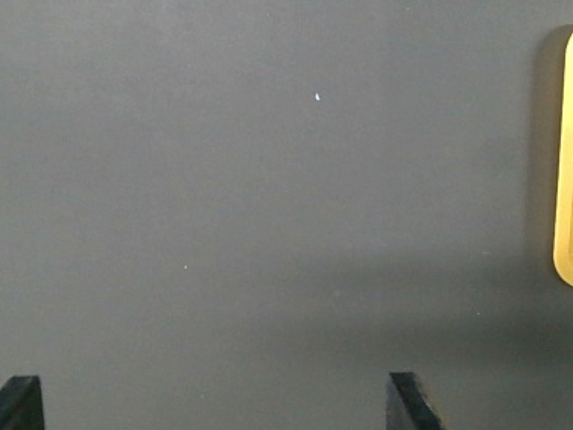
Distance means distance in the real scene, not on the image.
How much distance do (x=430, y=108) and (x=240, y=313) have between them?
28.5cm

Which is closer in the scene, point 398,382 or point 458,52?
point 398,382

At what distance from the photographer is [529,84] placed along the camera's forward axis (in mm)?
583

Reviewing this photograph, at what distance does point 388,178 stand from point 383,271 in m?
0.10

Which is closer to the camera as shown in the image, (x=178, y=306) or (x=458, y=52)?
(x=458, y=52)

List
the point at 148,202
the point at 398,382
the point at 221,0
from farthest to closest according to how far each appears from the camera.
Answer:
1. the point at 148,202
2. the point at 221,0
3. the point at 398,382

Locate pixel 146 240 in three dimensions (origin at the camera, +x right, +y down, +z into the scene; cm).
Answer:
(-14.5, 2.7, 60.7)

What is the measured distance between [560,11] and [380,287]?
12.67 inches

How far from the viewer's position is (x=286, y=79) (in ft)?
1.90

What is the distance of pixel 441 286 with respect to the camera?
0.62 metres

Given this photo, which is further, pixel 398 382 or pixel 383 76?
pixel 383 76

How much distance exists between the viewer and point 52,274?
61.2 cm

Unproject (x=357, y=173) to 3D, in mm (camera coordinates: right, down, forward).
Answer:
(71, -42, 597)

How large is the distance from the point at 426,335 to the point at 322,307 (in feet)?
0.37

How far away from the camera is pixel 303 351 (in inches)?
24.87

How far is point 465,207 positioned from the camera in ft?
1.99

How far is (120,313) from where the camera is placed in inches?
24.46

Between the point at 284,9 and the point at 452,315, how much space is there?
35.4 cm

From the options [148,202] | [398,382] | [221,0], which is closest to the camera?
[398,382]

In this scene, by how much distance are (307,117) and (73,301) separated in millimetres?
313

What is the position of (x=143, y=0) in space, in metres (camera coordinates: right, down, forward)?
(-0.140, -0.210, 0.561)

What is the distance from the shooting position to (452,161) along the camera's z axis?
596 millimetres

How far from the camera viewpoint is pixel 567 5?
569mm
